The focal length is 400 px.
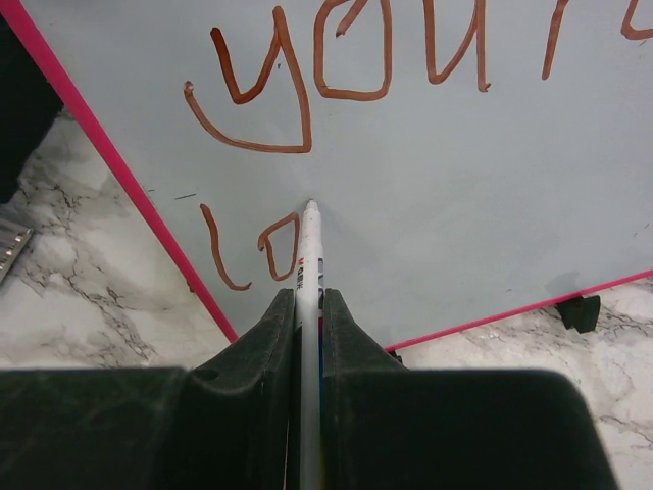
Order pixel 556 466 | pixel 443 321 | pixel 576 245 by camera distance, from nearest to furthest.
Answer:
1. pixel 556 466
2. pixel 576 245
3. pixel 443 321

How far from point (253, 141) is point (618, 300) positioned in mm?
320

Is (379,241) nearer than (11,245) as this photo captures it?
Yes

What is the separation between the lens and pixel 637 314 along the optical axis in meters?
0.316

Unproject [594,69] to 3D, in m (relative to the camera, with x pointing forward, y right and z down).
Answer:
(0.167, 0.112, -0.075)

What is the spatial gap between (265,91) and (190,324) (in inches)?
9.44

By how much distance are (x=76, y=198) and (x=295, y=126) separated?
0.967 ft

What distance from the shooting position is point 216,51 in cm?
12.8

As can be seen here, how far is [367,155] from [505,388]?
14.6 centimetres

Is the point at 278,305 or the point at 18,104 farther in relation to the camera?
the point at 18,104

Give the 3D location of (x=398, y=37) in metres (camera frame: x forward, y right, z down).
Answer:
(0.140, 0.024, -0.074)

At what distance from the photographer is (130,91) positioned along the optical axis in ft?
0.428

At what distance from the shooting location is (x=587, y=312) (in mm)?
291

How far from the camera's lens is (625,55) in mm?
166

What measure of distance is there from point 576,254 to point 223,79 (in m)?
0.245

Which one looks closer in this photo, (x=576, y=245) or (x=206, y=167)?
(x=206, y=167)

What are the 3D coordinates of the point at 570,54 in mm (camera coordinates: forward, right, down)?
(160, 98, -78)

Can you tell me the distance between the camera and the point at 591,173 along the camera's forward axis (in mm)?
210

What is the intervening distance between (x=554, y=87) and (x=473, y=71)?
41 mm

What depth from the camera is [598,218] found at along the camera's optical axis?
0.787 feet

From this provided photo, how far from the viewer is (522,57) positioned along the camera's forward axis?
15.6 centimetres

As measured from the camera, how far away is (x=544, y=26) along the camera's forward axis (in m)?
0.149

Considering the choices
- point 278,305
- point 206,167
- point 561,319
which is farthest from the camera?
point 561,319
